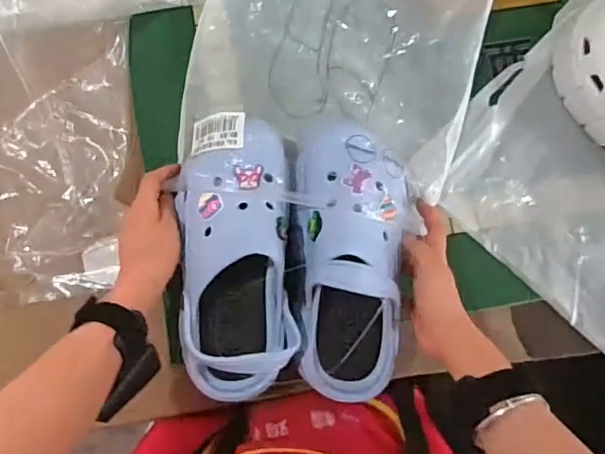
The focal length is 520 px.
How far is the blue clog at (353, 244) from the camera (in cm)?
49.3
